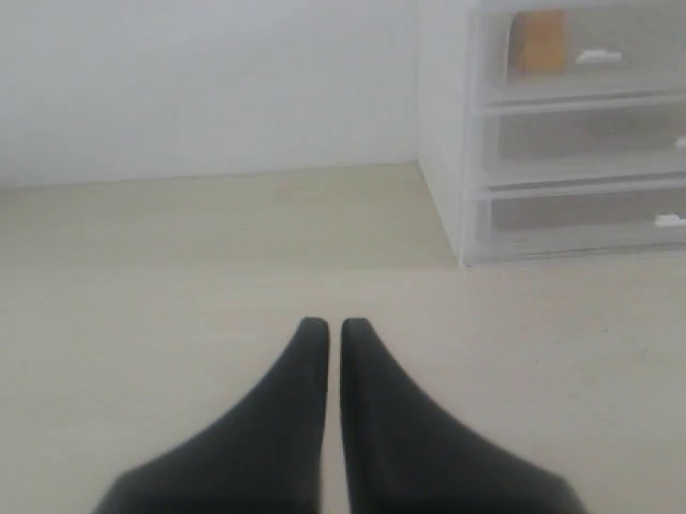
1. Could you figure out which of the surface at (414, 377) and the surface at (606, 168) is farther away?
the surface at (606, 168)
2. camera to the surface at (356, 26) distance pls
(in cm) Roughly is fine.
58cm
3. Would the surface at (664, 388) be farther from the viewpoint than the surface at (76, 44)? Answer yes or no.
no
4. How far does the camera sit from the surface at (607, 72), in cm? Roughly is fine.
40cm
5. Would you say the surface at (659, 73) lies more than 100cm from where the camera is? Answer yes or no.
no
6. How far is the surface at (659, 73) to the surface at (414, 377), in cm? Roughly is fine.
29cm
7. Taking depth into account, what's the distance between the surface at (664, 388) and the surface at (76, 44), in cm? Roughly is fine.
64cm
